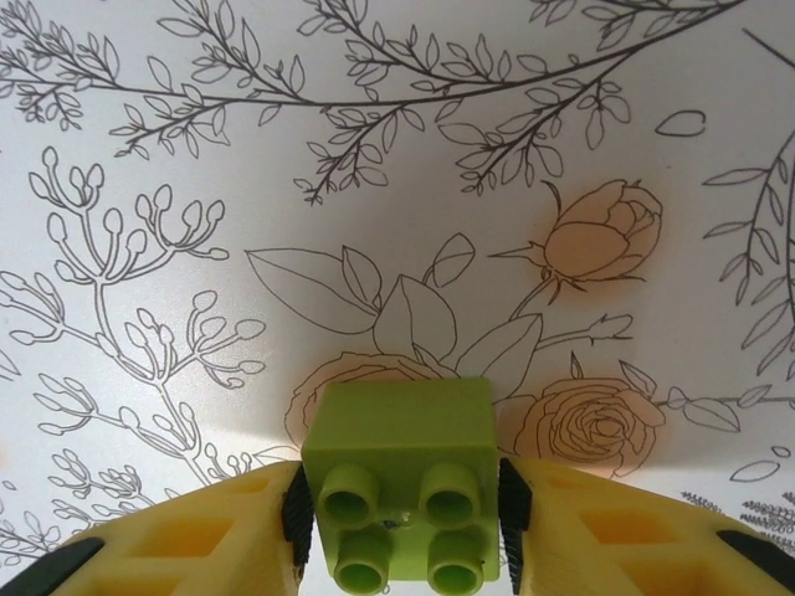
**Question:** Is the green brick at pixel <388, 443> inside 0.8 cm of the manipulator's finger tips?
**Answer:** no

